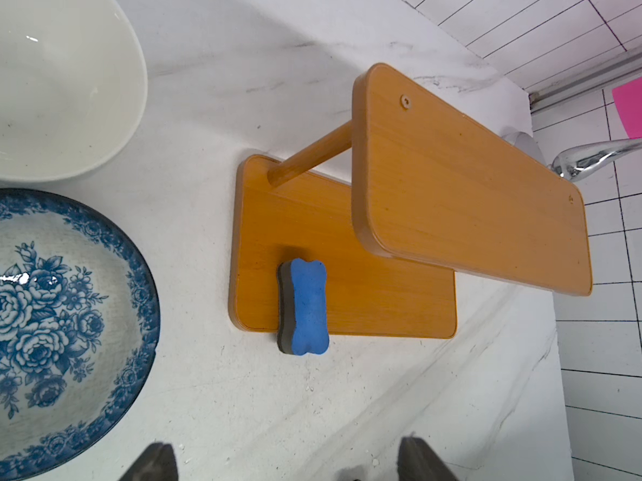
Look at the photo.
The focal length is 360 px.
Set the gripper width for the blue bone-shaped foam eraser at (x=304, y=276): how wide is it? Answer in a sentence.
In reality, the blue bone-shaped foam eraser at (x=304, y=276) is 36 millimeters wide.

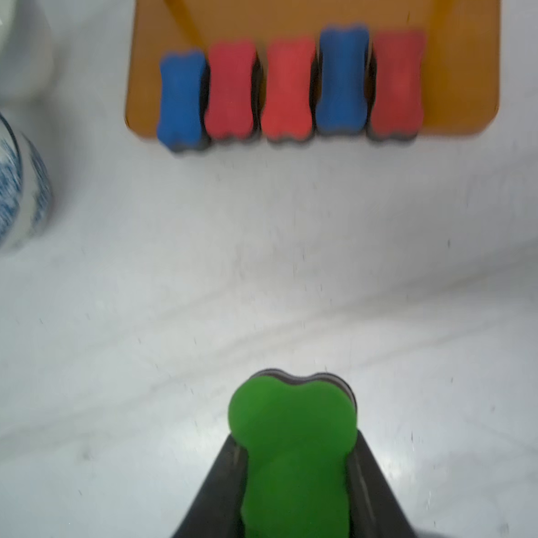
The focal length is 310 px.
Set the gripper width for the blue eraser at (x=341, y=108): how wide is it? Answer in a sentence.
In reality, the blue eraser at (x=341, y=108) is 30 millimeters wide.

